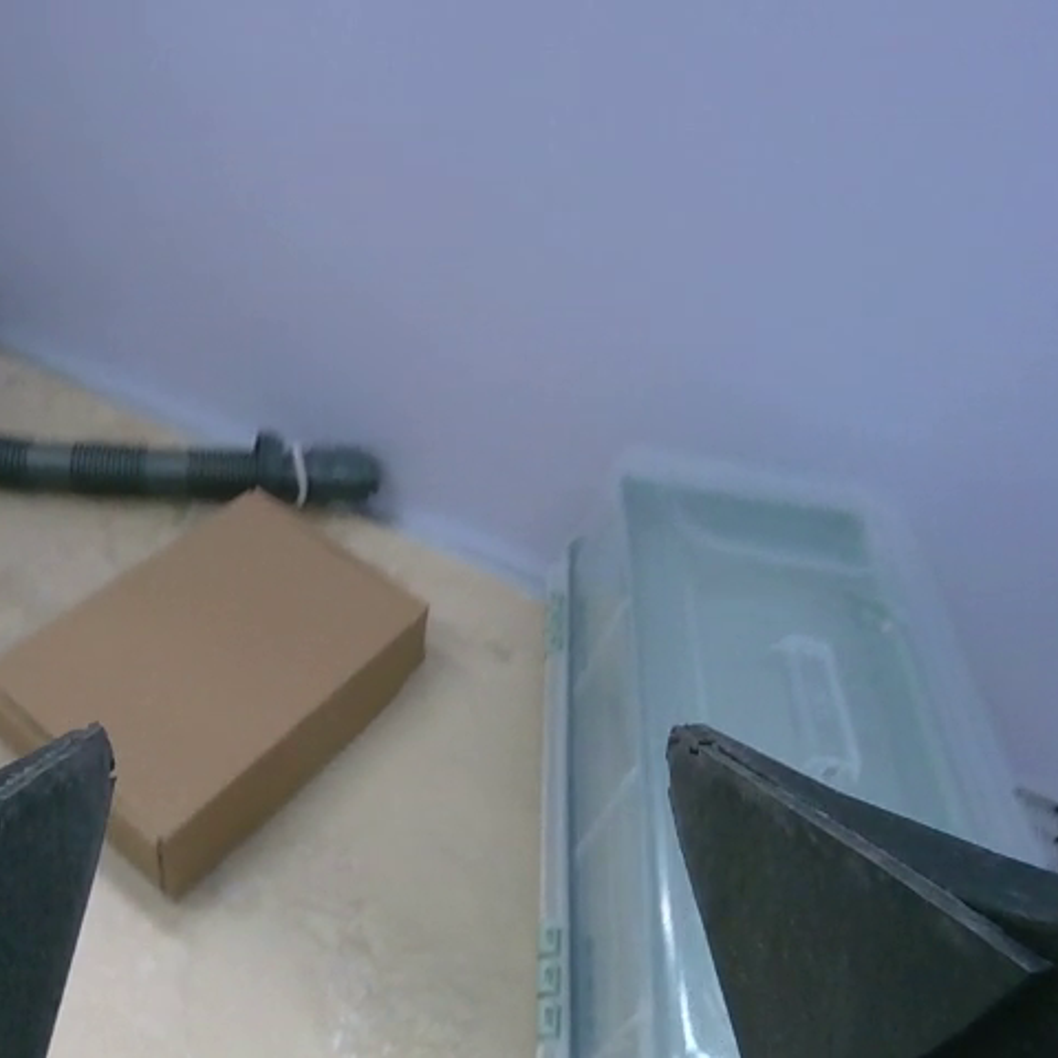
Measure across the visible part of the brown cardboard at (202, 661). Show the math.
Actual size ≈ 19.8 cm
Opposite edges: (121, 575), (311, 775)
Size in pixels = √((311 - 121)² + (775 - 575)²) = 276 px
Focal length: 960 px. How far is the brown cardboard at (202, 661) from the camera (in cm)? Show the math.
Distance from the camera = focal length · actual size / size in pixels = 960 · 19.8 / 276 = 68.9 cm
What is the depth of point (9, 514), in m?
0.812
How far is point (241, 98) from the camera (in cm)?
72.1
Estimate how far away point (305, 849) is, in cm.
62.5
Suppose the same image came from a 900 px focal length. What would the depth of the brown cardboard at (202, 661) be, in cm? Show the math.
Distance from the camera = focal length · actual size / size in pixels = 900 · 19.8 / 276 = 64.6 cm
